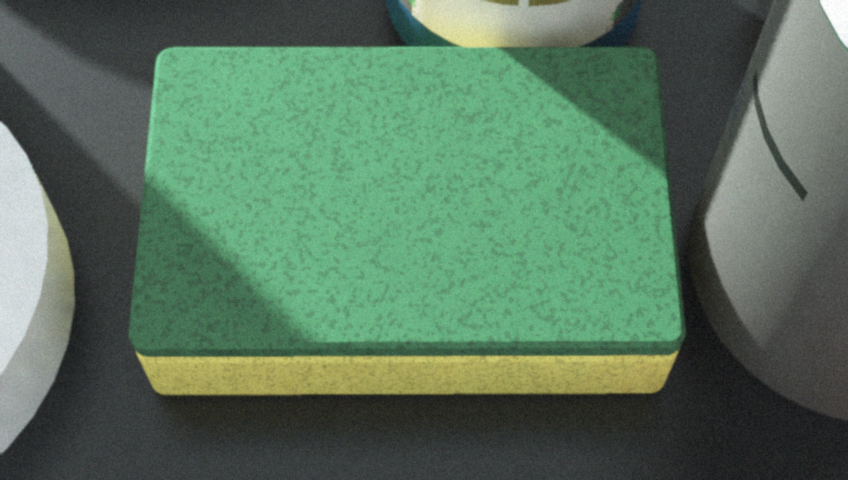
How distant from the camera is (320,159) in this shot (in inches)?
10.97

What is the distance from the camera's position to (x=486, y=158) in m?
0.28

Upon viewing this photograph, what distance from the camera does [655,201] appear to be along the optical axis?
0.27 metres

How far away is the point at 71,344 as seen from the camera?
0.950 feet

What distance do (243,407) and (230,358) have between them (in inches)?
0.80

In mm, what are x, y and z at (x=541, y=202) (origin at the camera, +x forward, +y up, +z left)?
(274, 8, -24)

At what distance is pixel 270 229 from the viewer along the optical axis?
27.1cm

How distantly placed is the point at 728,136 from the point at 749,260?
0.02 metres

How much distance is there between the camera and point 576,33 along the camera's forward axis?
0.30m

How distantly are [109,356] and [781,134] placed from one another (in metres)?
0.15

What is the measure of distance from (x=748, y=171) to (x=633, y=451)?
0.221 ft

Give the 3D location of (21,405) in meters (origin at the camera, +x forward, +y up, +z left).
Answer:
(0.275, -0.033, 0.081)

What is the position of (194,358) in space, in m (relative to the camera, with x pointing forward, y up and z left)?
(0.267, -0.023, 0.045)

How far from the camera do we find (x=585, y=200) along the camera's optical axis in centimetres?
27.4

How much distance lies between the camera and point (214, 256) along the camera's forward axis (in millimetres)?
268

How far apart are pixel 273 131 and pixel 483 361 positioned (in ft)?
0.21

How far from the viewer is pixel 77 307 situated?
294 millimetres

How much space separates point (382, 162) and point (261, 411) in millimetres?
57
